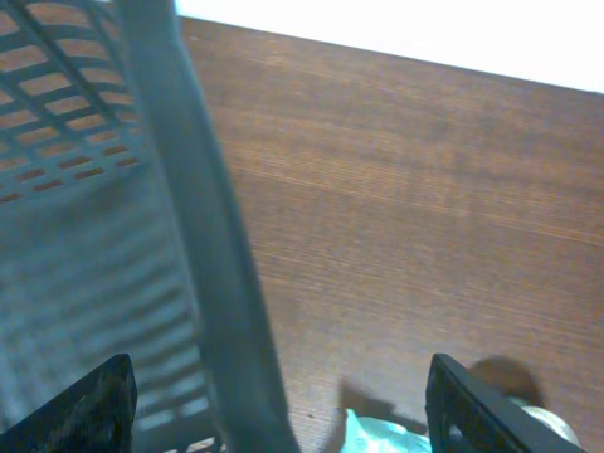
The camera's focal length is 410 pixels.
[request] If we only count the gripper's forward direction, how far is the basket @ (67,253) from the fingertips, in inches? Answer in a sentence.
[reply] That'd be 9.5in.
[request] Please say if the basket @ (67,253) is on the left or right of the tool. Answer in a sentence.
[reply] That's left.
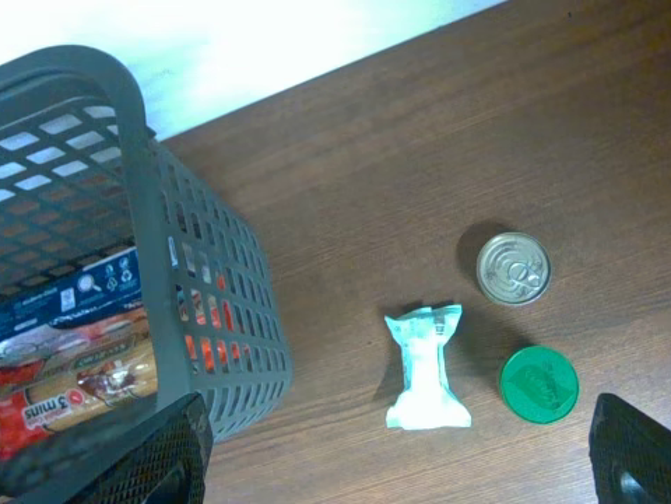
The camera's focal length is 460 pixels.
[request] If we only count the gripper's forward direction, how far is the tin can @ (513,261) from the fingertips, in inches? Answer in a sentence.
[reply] That'd be 13.8in.
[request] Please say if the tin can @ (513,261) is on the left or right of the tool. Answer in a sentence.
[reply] That's right.
